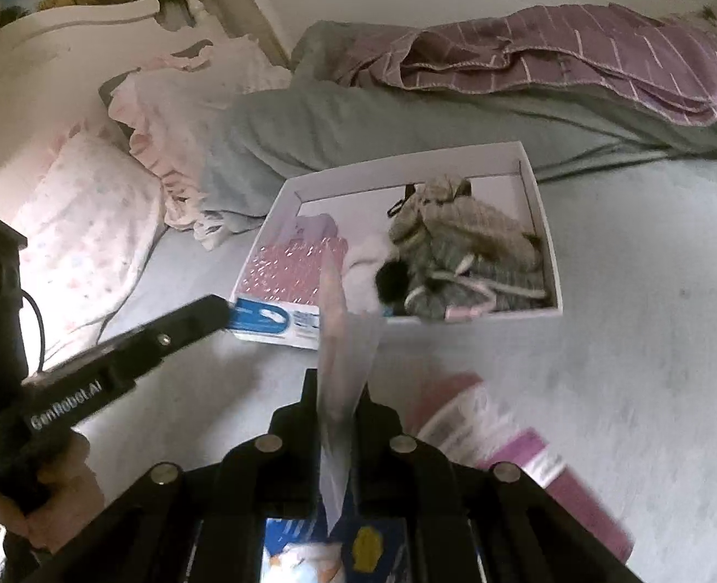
Query: How far is point x=329, y=291 from me, looking through this camera in meters? Number only.
Result: 0.125
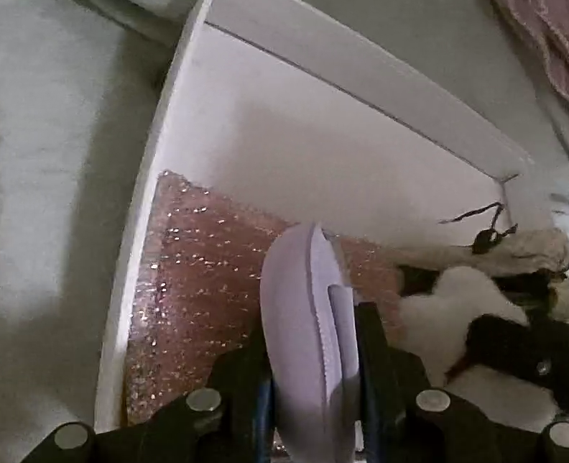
Query: How far is point x=119, y=133 from me, looking through this camera in meters? Number only.
Result: 0.177
